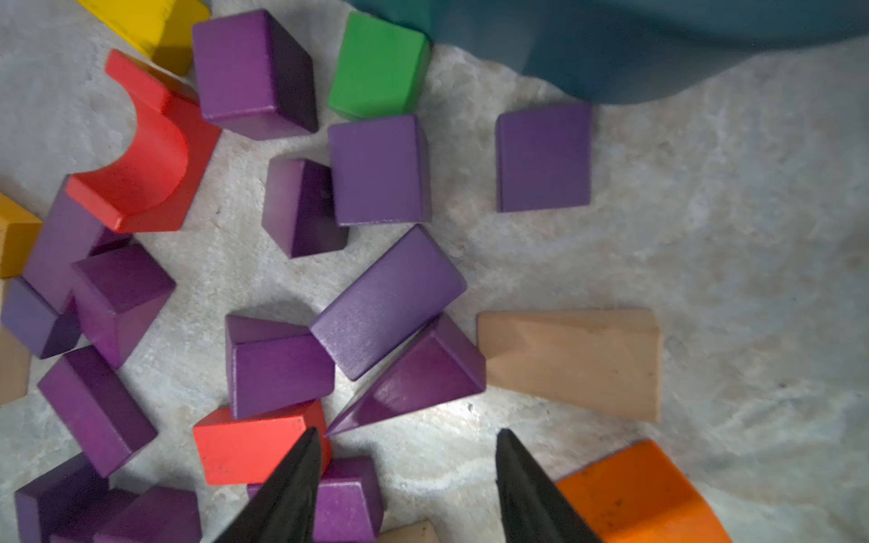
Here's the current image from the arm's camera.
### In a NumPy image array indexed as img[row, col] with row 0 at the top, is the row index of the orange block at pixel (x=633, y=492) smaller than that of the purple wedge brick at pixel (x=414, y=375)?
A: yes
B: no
B

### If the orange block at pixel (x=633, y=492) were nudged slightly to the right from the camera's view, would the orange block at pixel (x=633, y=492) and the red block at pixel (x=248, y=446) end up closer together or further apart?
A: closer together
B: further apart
B

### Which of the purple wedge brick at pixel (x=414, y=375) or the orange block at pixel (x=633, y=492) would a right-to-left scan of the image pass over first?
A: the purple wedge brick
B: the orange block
B

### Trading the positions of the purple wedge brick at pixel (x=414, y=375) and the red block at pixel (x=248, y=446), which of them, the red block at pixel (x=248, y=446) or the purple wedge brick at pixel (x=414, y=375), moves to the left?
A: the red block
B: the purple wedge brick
B

